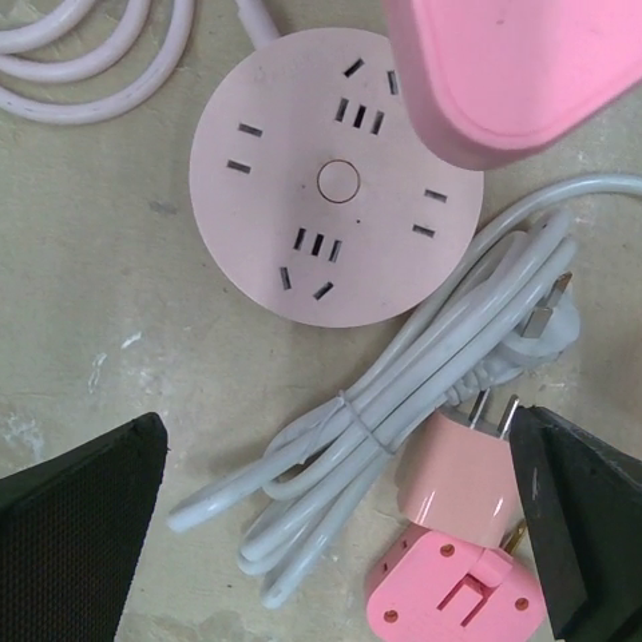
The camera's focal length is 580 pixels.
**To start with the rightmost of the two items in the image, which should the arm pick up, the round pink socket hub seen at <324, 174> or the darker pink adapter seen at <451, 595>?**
The darker pink adapter

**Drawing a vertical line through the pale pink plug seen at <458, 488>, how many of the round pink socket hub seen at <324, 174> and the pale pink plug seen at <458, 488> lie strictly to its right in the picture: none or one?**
None

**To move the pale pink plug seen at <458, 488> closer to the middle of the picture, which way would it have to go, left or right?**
Left

